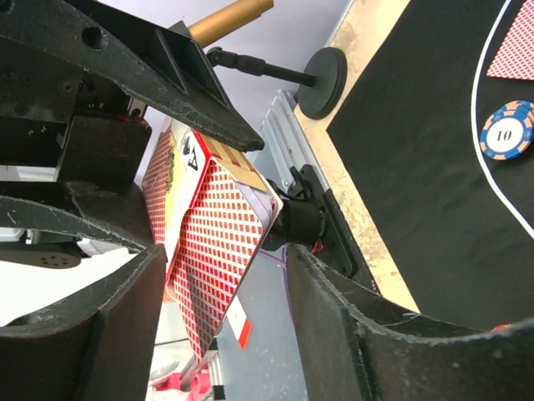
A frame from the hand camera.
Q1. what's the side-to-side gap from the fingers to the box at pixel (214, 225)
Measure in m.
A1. left by 0.003 m

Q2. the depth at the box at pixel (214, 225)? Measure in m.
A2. 0.130 m

